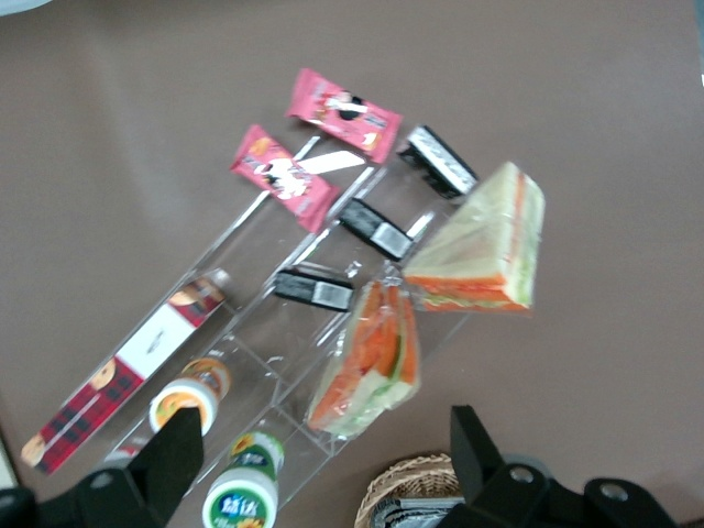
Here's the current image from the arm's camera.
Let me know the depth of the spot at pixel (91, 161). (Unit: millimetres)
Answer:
513 millimetres
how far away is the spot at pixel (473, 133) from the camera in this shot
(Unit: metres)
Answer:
0.538 metres
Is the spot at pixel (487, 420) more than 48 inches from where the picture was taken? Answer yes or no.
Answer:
No
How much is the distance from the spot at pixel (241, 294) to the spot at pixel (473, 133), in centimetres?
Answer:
35.8 centimetres
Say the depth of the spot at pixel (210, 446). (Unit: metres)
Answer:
0.546 metres
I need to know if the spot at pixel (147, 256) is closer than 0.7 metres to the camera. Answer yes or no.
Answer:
Yes
